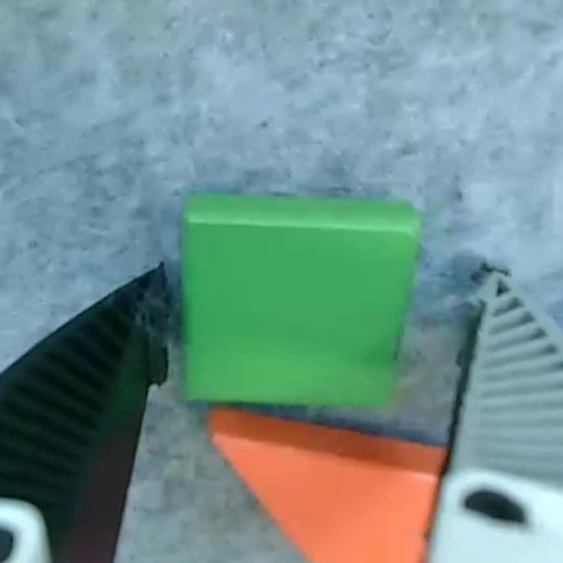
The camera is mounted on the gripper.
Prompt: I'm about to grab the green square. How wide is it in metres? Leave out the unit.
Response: 0.034

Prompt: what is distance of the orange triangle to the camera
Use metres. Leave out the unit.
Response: 0.122

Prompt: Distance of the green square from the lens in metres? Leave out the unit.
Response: 0.108

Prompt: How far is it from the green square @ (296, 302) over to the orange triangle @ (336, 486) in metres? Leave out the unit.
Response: 0.037

